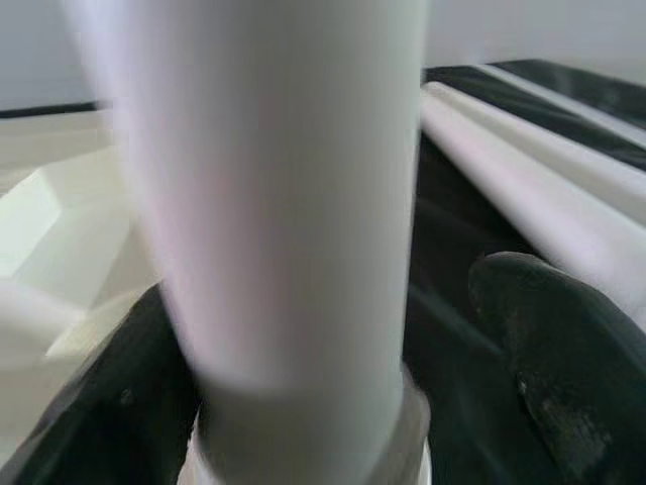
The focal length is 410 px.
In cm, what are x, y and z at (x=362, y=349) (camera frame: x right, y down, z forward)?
(0.7, 1.8, 6.7)

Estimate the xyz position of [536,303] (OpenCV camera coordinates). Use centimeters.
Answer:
(3.7, 1.1, 7.0)

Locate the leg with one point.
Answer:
(294, 232)

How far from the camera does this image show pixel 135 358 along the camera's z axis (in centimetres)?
6.0

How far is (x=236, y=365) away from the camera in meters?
0.07

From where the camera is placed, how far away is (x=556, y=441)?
0.07m

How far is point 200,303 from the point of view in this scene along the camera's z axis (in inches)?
2.41

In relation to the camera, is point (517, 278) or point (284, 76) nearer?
point (284, 76)

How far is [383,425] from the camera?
0.08 meters

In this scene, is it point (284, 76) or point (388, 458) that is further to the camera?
point (388, 458)

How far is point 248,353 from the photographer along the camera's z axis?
6.3 cm

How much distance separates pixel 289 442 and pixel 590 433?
47 mm

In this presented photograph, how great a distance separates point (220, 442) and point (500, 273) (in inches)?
2.43

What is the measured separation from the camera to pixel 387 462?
0.268ft

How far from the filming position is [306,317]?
5.9 centimetres
